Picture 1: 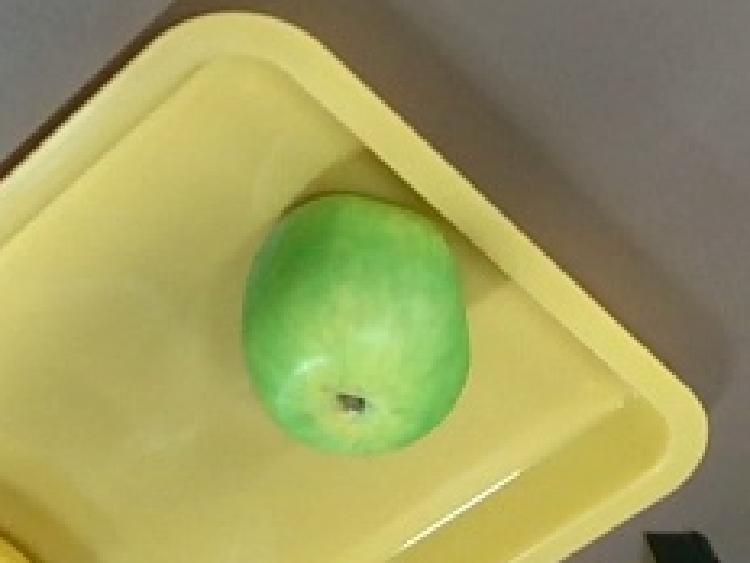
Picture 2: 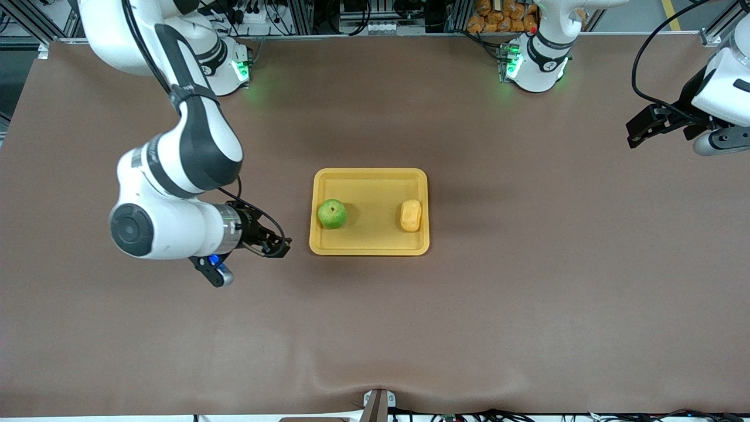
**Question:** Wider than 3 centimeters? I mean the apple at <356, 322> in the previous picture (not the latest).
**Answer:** Yes.

